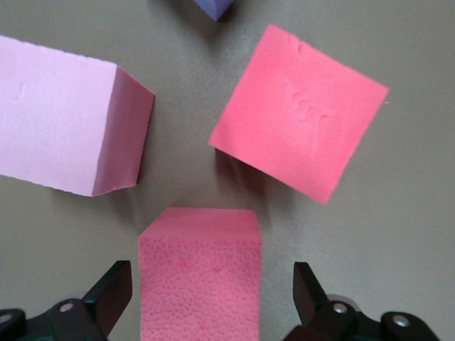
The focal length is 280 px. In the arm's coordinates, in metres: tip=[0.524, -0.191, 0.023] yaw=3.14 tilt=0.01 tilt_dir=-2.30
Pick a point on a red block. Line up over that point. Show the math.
Red block: at (200, 266)
Going straight down, the gripper lands at: (212, 277)
Error right in the picture ≈ -0.003 m
Error up in the picture ≈ 0.020 m
Picture right, in the arm's axes = (cos(yaw), sin(yaw)) = (cos(3.14), sin(3.14)) = (-1.000, 0.002)
Picture up, in the arm's axes = (-sin(yaw), cos(yaw)) = (-0.002, -1.000)
Move = error right * picture right + error up * picture up = -0.003 * (-1.000, 0.002) + 0.020 * (-0.002, -1.000) = (0.003, -0.020) m
Target = tip + move = (0.524, -0.191) + (0.003, -0.020) = (0.527, -0.211) m
Length of the move = sqrt(0.003^2 + (-0.020)^2) = 0.02022 m
Lined up already (within 0.02 m)? 0.02022 >= 0.02, so no
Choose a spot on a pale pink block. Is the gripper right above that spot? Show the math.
Pale pink block: at (67, 117)
Going straight down, the gripper lands at: (212, 277)
Error right in the picture ≈ -0.060 m
Error up in the picture ≈ 0.092 m
Picture right, in the arm's axes = (cos(yaw), sin(yaw)) = (cos(3.14), sin(3.14)) = (-1.000, 0.002)
Picture up, in the arm's axes = (-sin(yaw), cos(yaw)) = (-0.002, -1.000)
Move = error right * picture right + error up * picture up = -0.060 * (-1.000, 0.002) + 0.092 * (-0.002, -1.000) = (0.060, -0.092) m
Target = tip + move = (0.524, -0.191) + (0.060, -0.092) = (0.584, -0.283) m
Length of the move = sqrt(0.060^2 + (-0.092)^2) = 0.110 m
Lined up (within 0.02 m)? 0.110 >= 0.02, so no
